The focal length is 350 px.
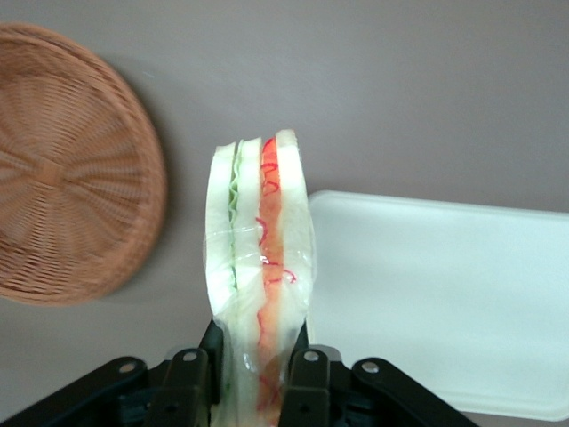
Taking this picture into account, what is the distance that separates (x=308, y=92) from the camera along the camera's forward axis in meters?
0.382

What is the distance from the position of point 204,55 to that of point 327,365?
1.200 feet

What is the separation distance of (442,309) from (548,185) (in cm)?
18.6

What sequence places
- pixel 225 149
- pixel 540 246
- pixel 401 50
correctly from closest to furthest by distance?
pixel 225 149 < pixel 401 50 < pixel 540 246

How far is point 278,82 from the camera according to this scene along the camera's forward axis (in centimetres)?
38.1

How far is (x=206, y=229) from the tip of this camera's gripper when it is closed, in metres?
0.054

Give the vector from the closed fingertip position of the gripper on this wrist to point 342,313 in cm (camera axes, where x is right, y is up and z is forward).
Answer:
(8.2, -6.7, 26.7)

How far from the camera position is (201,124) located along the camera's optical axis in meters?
0.393

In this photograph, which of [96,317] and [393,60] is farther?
[96,317]

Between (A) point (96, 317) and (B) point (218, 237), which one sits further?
(A) point (96, 317)

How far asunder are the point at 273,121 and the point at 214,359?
0.310 m

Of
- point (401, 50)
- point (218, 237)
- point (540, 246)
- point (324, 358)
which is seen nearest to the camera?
point (324, 358)

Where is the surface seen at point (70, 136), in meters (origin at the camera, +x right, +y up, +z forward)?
(-0.244, 0.092, 0.386)

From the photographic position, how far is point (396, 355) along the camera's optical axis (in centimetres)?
43.8

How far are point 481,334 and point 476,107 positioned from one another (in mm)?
274

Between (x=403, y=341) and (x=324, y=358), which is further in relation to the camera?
(x=403, y=341)

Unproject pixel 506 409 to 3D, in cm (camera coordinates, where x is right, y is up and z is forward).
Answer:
(28.5, -24.9, 44.6)

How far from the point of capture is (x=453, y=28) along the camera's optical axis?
0.363 m

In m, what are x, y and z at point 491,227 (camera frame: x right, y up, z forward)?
(0.238, -0.011, 0.400)

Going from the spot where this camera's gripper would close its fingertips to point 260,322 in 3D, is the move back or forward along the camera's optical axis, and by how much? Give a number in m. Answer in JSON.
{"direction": "back", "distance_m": 0.024}

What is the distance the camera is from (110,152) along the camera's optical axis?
388 millimetres

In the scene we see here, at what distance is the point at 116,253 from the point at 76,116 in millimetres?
160

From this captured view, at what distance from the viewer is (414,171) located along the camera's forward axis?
1.292 ft

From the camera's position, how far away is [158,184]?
351 millimetres

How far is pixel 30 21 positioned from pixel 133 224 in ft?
0.813

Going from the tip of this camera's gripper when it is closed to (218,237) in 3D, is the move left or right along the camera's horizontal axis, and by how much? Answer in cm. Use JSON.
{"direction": "left", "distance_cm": 2.0}

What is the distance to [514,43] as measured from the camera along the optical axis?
1.191 feet
